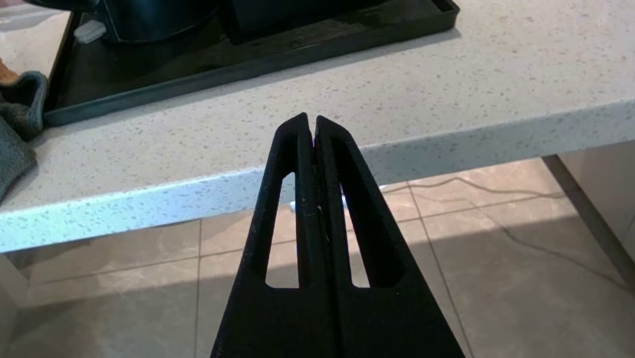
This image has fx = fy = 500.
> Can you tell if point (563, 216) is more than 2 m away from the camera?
no
